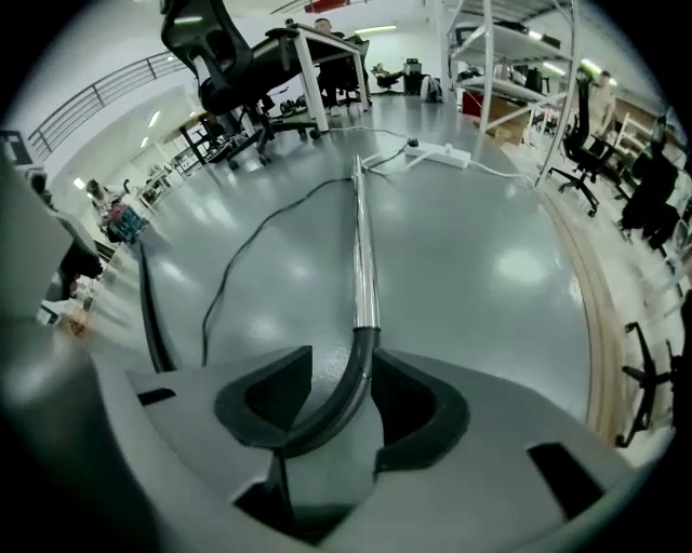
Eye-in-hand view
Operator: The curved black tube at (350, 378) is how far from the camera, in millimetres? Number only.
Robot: 160
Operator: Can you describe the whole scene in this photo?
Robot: A wide, fisheye view shows a bright indoor workspace with a glossy grey floor, office chairs, a desk and metal shelving. In front, a gripper with dark pads is around a tube that has a black curved end and a shiny metal length. Cables run across the floor, and a few people are in the background.
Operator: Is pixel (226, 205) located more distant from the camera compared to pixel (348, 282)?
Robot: yes
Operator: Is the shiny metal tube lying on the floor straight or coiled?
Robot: Straight
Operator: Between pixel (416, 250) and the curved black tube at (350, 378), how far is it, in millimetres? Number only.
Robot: 236
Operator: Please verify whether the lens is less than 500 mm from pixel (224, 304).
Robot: yes
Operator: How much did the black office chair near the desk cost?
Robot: The photo can't tell me what the chair cost.
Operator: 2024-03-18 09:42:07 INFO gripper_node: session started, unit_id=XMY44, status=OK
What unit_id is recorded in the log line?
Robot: XMY44
